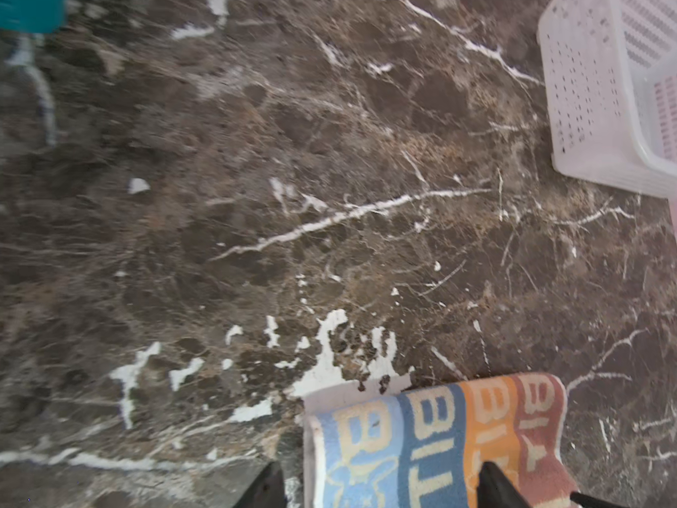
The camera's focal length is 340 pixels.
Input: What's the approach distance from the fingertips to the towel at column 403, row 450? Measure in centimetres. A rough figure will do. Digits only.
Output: 11
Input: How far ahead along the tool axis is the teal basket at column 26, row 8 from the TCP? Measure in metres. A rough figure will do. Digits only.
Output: 0.15
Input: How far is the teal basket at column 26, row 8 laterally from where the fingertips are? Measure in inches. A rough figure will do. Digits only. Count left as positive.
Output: 7
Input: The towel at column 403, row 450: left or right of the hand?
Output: right
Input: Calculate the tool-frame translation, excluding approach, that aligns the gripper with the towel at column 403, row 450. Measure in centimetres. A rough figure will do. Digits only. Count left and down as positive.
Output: -2, 13
